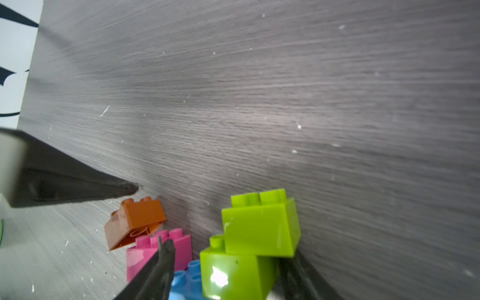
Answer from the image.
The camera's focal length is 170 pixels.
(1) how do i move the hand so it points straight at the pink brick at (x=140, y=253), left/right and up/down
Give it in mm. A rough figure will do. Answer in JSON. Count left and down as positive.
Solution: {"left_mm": 62, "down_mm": 19}
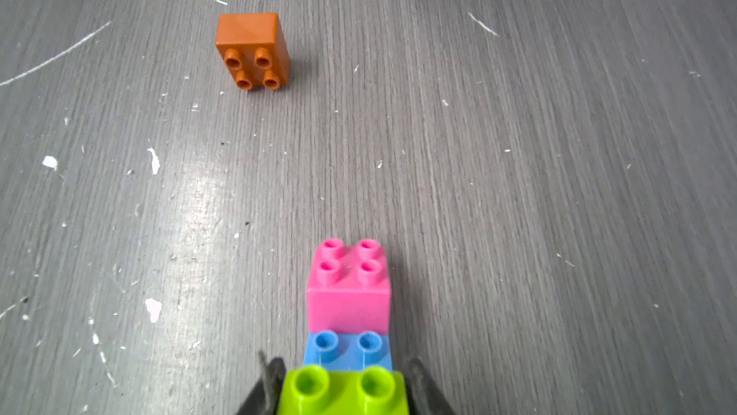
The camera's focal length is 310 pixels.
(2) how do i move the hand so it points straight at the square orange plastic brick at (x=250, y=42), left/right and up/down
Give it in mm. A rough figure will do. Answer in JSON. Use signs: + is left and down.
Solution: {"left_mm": 56, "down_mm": -83}
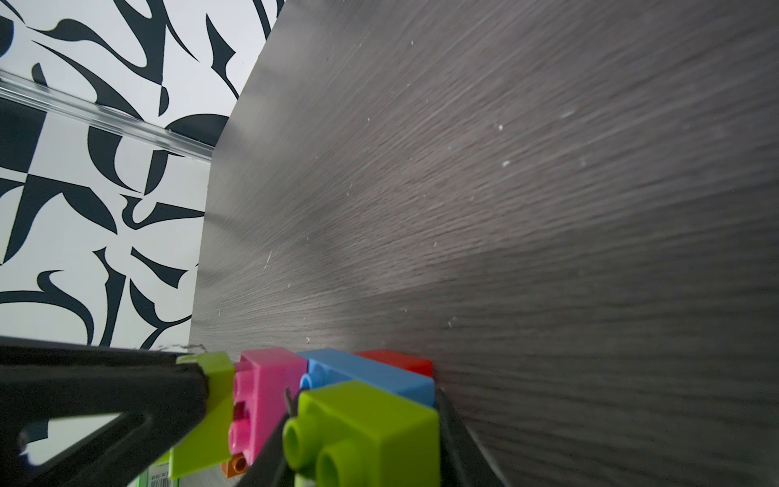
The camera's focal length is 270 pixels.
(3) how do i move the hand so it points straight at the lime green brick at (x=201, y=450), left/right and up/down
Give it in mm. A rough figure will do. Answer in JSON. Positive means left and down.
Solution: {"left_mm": 59, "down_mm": 9}
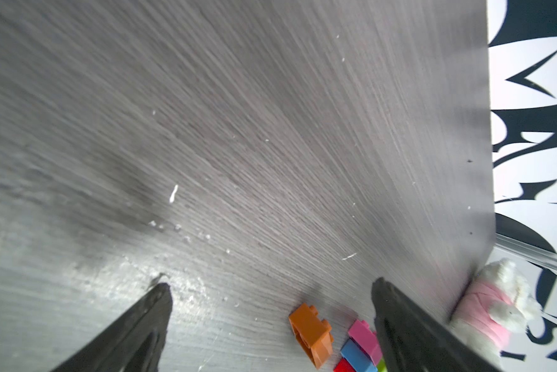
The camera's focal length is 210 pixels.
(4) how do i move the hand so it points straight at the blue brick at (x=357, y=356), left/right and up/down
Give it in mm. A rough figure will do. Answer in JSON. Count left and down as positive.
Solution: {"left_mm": -106, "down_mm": 205}
